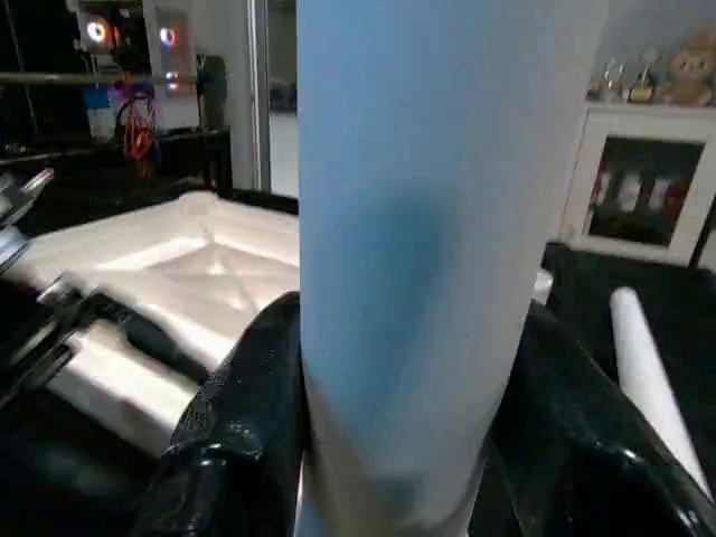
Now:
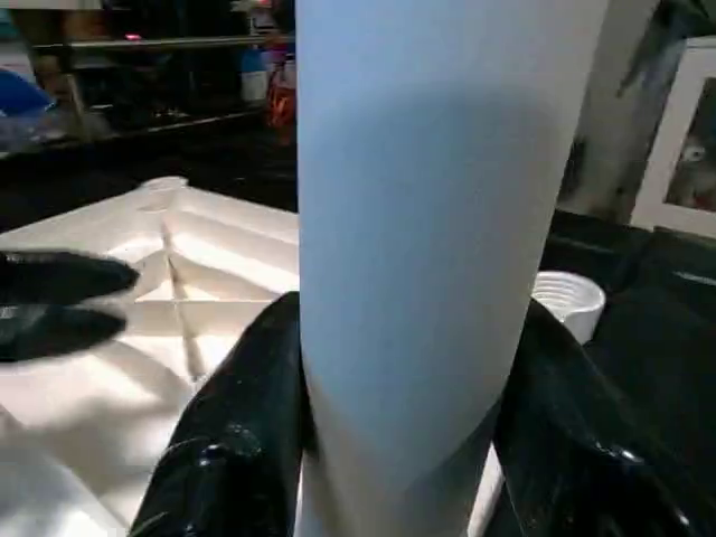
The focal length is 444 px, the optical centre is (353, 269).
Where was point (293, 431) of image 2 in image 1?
on the gripper
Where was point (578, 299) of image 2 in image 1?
hidden
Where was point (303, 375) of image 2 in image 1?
on the gripper
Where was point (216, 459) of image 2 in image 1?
on the gripper
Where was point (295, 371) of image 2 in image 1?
on the gripper
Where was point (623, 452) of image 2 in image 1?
on the gripper
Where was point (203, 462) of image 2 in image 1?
on the gripper
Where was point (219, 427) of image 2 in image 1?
on the gripper
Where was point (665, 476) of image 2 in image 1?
on the gripper
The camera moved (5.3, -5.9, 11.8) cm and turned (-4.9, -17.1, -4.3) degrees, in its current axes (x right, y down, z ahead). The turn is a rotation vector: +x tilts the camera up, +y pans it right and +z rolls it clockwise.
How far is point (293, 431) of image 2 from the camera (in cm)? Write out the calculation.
Match in image 1: it moves with the camera, so can't triangulate
Estimated depth ~ 6.4 cm
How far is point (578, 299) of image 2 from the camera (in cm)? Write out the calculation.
Match in image 1: hidden, so can't triangulate
Estimated depth ~ 37.7 cm
